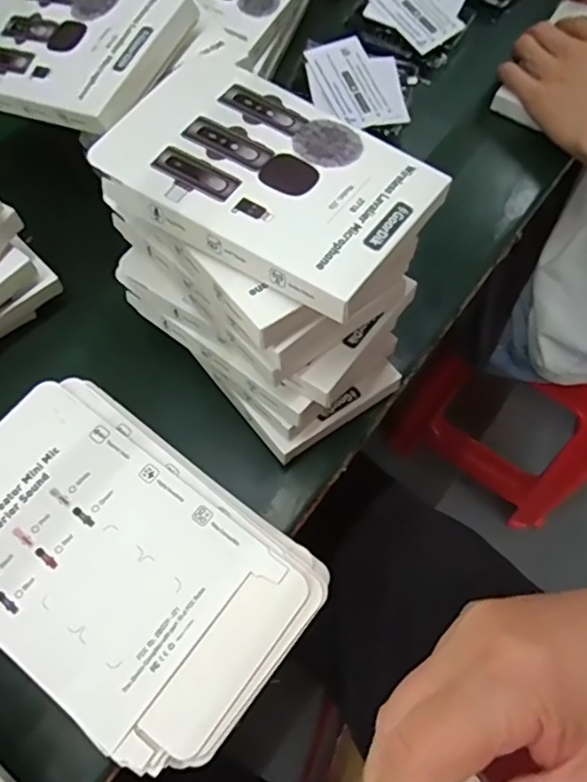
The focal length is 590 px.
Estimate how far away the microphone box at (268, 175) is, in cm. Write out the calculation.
Edges: (131, 112), (399, 252)
Physical size ≈ 15.8 cm
Size in the image = √((399 − 131)² + (252 − 112)²) = 302 px
Depth = focal length × physical size ÷ size in the image = 590 × 15.8 ÷ 302 = 30.9 cm
